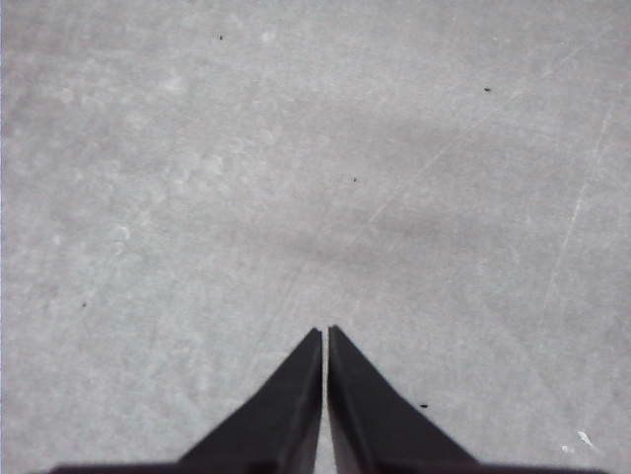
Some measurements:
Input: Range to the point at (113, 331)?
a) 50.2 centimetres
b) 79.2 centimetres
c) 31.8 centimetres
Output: c)
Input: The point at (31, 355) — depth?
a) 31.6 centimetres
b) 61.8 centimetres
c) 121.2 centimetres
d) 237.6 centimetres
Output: a)
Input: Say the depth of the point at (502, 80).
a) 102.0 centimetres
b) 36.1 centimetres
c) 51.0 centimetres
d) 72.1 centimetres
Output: b)
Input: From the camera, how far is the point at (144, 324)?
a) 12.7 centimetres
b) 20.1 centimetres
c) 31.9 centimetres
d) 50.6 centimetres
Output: c)
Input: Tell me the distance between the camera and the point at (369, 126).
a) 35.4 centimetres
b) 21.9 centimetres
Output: a)
